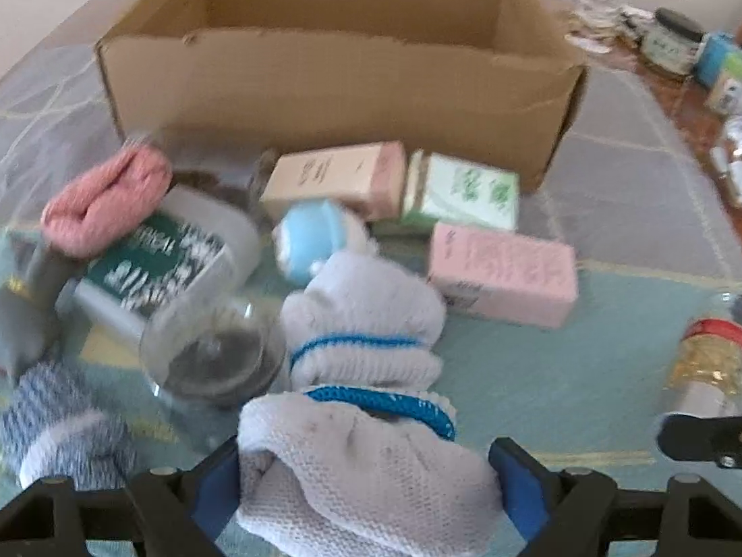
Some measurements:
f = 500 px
Q1. What would you say the width of the pink carton at [488, 273] is? Say it as you would aloud.
A1. Five centimetres.

Q2. depth from camera for the pink sock at [106, 202]
Say it as you would aloud.
A2. Twenty centimetres.

Q3. Distance between the pink carton at [488, 273] and the cardboard box at [290, 50] please
Say it as you would aloud.
A3. Sixteen centimetres.

Q4. What's the depth to the cardboard box at [290, 50]? Say it as you would aloud.
A4. Twenty-four centimetres.

Q5. How much distance separates the camera from the pink carton at [488, 273]? Say it as you would aloud.
A5. Twenty-five centimetres.

